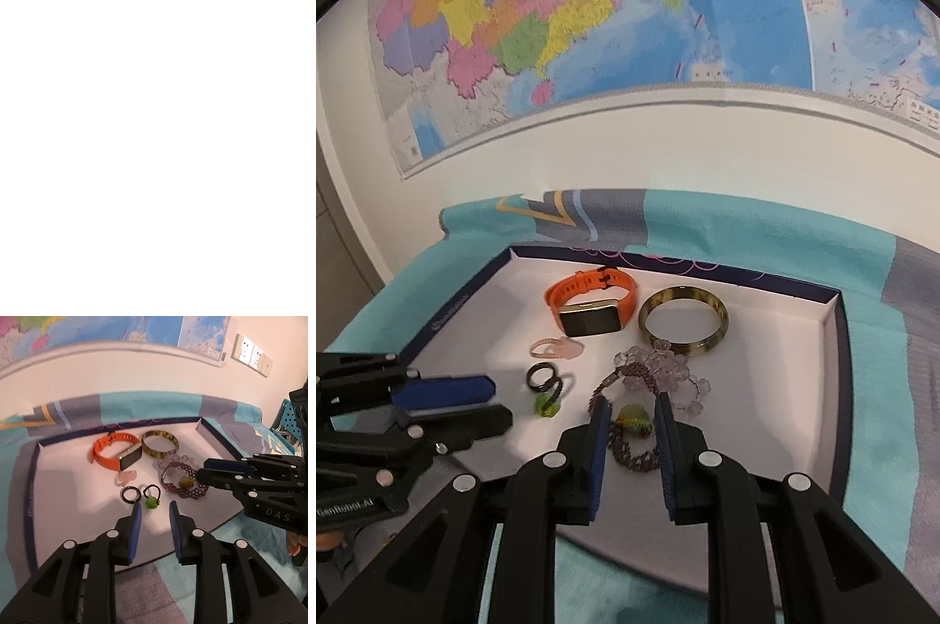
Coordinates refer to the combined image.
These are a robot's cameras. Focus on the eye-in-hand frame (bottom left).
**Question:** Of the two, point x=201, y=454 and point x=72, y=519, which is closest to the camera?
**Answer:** point x=72, y=519

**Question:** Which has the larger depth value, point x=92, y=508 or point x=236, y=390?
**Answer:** point x=236, y=390

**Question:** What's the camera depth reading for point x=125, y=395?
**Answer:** 26.7 centimeters

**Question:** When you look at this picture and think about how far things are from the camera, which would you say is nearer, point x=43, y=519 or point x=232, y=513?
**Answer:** point x=43, y=519

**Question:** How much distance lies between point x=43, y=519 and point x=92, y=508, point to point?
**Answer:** 6.3 centimeters

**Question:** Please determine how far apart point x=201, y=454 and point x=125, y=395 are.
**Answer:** 19.0 centimeters

